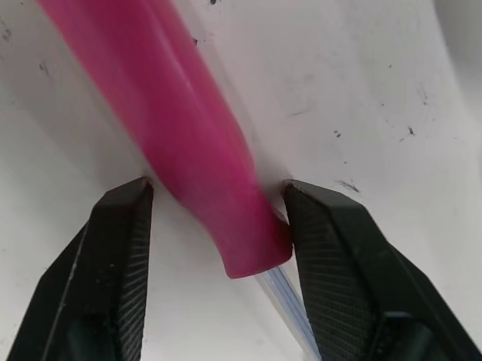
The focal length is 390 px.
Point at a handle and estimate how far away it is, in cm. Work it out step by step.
Location: (149, 68)
Edges: (116, 114), (202, 59)
Span in pixels = √((202 - 116)² + (114 - 59)²) = 102 px
Real span ≈ 2.2 cm
Distance from the camera = focal length · real span / span in pixels = 390 · 2.2 / 102 = 8.4 cm
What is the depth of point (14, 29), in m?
0.08
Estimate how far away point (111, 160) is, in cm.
9.2
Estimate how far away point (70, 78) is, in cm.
8.3
